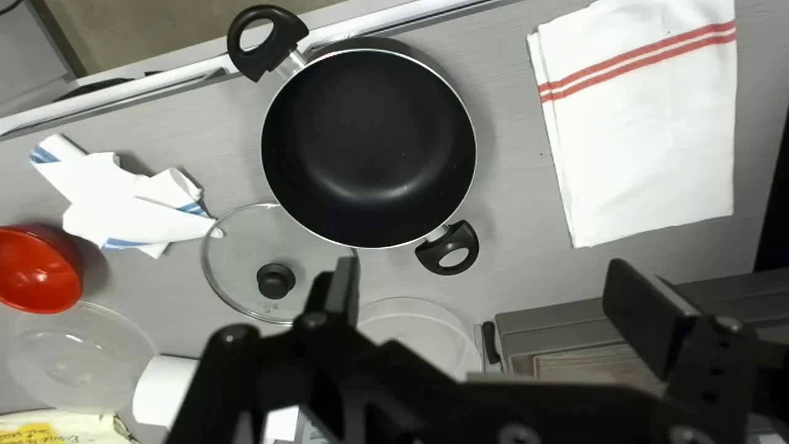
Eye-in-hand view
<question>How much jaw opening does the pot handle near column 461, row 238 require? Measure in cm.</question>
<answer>7.8 cm</answer>
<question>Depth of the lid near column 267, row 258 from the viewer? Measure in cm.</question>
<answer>71.5 cm</answer>
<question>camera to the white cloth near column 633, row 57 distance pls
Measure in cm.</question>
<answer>53.8 cm</answer>
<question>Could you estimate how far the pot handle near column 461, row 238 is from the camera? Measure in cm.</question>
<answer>56.3 cm</answer>
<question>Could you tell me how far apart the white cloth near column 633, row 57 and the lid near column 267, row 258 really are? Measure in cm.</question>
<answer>57.6 cm</answer>
